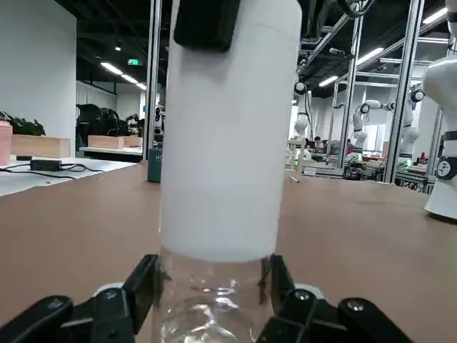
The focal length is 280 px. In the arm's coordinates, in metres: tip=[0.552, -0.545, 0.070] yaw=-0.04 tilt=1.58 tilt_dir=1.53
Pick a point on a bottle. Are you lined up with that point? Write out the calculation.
Bottle: at (211, 301)
Where the gripper would land if lowered vertically: below the picture
Error right in the picture ≈ 0.000 m
Error up in the picture ≈ -0.027 m (as if seen from straight overhead; perspective puts the point's pixel above the landing spot)
Picture right, in the arm's axes = (cos(yaw), sin(yaw)) = (cos(-0.04), sin(-0.04)) = (0.999, -0.040)
Picture up, in the arm's axes = (-sin(yaw), cos(yaw)) = (0.040, 0.999)
Move = error right · picture right + error up · picture up = 0.000 · (0.999, -0.040) + (-0.027) · (0.040, 0.999) = (-0.001, -0.027) m
Goal = tip + move = (0.552, -0.545) + (-0.001, -0.027) = (0.551, -0.572) m
Distance to move = √((-0.001)² + (-0.027)²) = 0.027 m
Lined up (within 0.02 m)? 0.027 ≥ 0.02, so no
